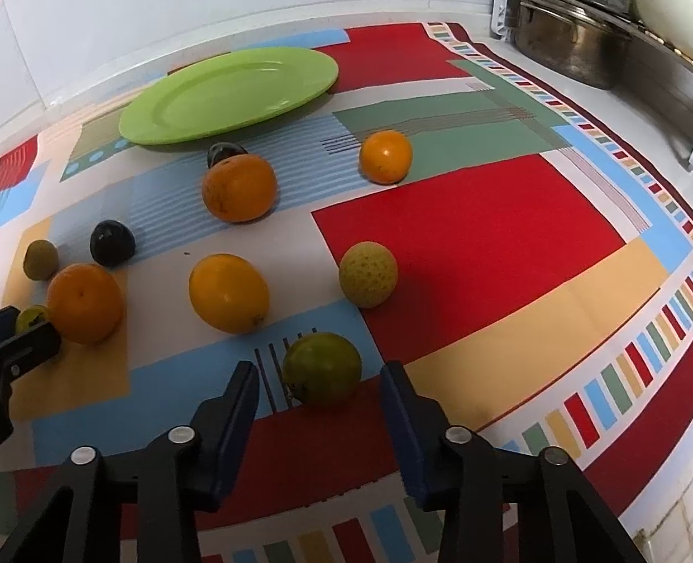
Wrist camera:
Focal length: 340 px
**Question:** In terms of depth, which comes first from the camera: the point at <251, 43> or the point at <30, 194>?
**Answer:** the point at <30, 194>

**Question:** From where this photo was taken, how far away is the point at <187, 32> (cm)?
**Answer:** ~31.5 centimetres

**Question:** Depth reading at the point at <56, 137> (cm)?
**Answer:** ~28.9 centimetres

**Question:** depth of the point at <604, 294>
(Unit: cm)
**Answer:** ~15.0 centimetres

